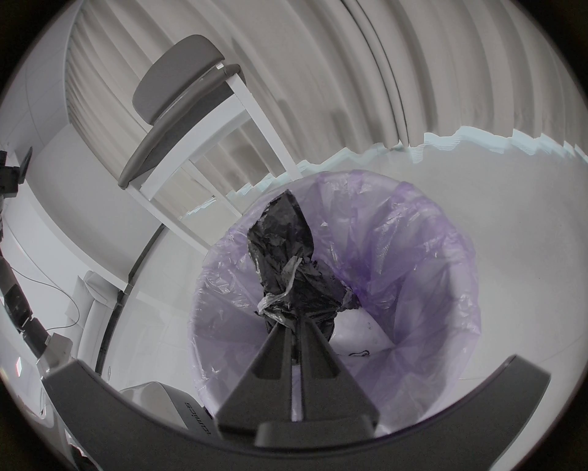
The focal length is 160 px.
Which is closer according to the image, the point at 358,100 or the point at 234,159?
the point at 358,100

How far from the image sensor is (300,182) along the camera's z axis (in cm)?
16.4

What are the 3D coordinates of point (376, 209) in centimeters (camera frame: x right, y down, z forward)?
(6.6, -2.1, 11.5)

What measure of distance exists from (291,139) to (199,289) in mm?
764

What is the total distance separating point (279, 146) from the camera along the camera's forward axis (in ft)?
1.008

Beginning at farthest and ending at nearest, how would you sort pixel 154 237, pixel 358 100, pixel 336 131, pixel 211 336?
1. pixel 154 237
2. pixel 336 131
3. pixel 358 100
4. pixel 211 336

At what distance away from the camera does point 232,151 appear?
0.757 meters

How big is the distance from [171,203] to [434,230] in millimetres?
2209

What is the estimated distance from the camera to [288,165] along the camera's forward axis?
33.8 cm

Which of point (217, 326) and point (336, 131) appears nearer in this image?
point (217, 326)

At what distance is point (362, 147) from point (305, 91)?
311mm

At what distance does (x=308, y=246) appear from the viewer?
0.095 m

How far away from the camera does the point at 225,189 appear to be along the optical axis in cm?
110.6

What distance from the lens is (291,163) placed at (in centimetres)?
33.7

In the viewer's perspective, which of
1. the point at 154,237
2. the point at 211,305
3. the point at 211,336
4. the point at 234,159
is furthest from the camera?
the point at 154,237

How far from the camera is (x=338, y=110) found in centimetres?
47.5

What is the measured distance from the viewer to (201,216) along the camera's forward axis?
1.268m

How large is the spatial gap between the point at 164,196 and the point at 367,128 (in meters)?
2.038

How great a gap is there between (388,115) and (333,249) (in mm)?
536

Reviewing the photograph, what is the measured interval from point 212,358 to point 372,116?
74.0 cm

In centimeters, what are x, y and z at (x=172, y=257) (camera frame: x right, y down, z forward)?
(-96.5, 17.3, 107.4)

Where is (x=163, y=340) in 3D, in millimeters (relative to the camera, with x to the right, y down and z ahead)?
(-589, 472, 504)

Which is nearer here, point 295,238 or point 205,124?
point 295,238
